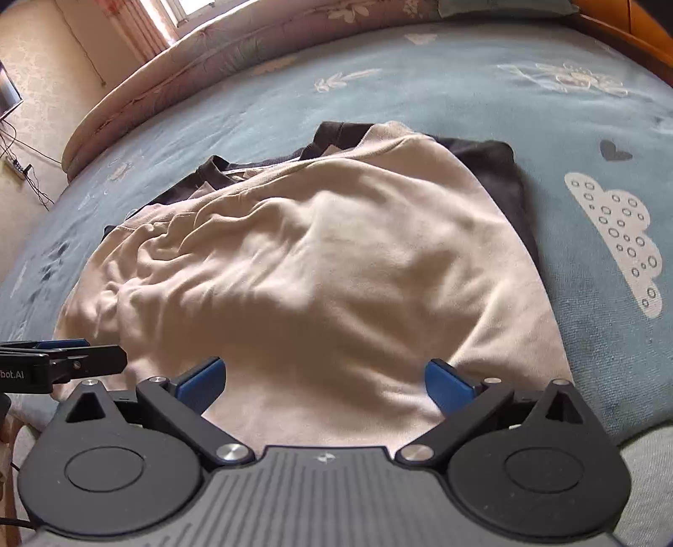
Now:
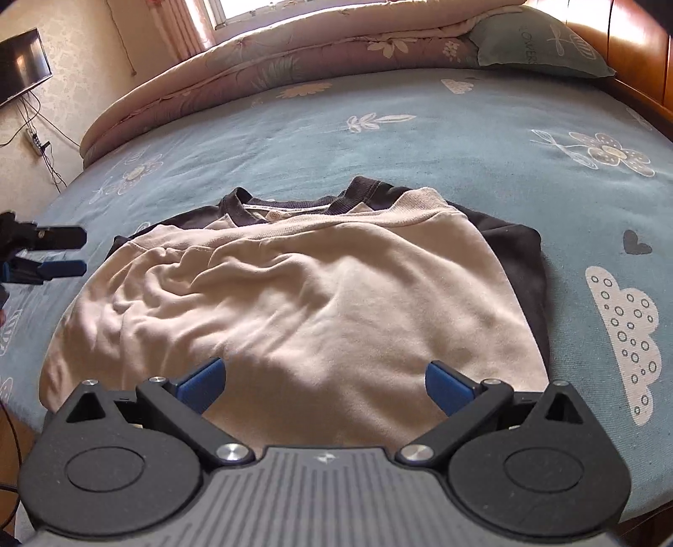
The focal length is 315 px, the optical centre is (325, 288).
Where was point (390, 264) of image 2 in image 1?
[363, 189]
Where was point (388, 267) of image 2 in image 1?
[362, 192]
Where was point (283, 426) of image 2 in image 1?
[276, 356]
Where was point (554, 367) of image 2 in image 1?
[544, 264]
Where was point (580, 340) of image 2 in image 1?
[569, 239]
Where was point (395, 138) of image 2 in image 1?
[362, 90]
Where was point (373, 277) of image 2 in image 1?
[348, 202]
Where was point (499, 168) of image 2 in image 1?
[466, 99]
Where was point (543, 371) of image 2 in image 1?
[530, 262]
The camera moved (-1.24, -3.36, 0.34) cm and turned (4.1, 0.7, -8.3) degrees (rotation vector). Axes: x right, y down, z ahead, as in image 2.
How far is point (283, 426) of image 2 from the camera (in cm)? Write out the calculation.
In image 1: (276, 356)
Lens distortion: too large to triangulate
Estimated depth ≈ 17.0 cm
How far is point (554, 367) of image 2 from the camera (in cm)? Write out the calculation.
In image 1: (544, 264)
Lens distortion: too large to triangulate
Estimated depth ≈ 15.5 cm
